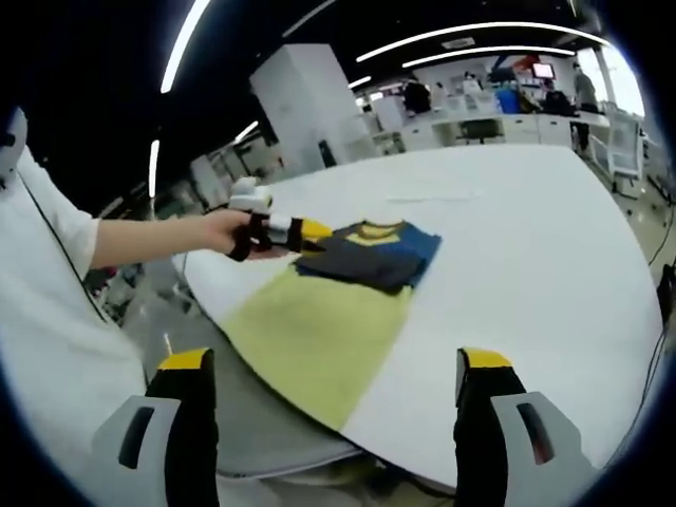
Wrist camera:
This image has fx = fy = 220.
Q: How far back from the lens is the garment at (370, 255)? Tell me briefly.
A: 47.0 cm from the camera.
Q: How far back from the lens is point (169, 201)? Tell me briefly.
A: 422.8 cm from the camera.
Q: How far back from the lens is point (292, 324)? Tell me briefly.
A: 39.6 cm from the camera.
Q: How far back from the lens is the template at (317, 333)? Tell me briefly.
A: 35.6 cm from the camera.
Q: How far back from the lens is point (262, 150)? Tell me briefly.
A: 485.6 cm from the camera.
Q: How far back from the lens is point (433, 118)? Tell me briefly.
A: 205.2 cm from the camera.
